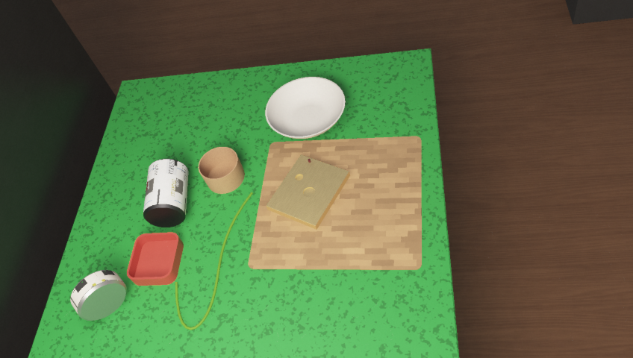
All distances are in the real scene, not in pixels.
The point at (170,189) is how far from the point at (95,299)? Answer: About 22.3 centimeters.
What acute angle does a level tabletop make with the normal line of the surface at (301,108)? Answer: About 89°.
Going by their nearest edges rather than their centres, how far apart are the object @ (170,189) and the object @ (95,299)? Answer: About 10.9 centimeters.
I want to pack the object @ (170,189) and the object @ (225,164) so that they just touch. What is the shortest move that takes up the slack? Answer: About 2.6 centimeters.
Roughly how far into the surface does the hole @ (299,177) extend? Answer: About 0.6 centimeters.
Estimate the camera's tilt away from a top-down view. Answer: About 37°.
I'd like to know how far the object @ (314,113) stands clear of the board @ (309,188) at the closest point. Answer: About 3.0 centimeters.
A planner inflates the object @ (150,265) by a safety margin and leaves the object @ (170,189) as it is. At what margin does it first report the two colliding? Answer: About 1.9 centimeters.
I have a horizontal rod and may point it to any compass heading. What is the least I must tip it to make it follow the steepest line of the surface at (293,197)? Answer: About 0°.
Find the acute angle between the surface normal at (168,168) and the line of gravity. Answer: About 24°.
